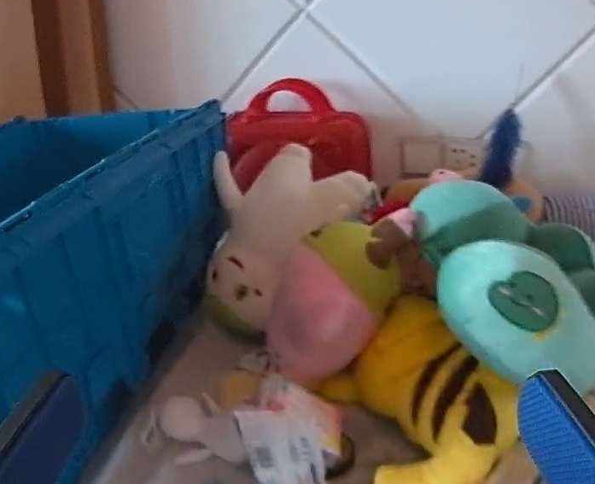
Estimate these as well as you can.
The spot at pixel (329, 20) sits 95 cm from the camera.
The camera is separated from the spot at pixel (352, 46) by 96 cm.
The depth at the spot at pixel (424, 387) is 49 cm.
From the camera's viewpoint, the farther of the spot at pixel (523, 300) and the spot at pixel (48, 26) is the spot at pixel (48, 26).
The camera is separated from the spot at pixel (133, 183) by 53 cm.
Measured from the camera, the spot at pixel (527, 256) is 40 cm away.
Straight-line distance, the spot at pixel (133, 183) to the spot at pixel (527, 256): 39 cm.
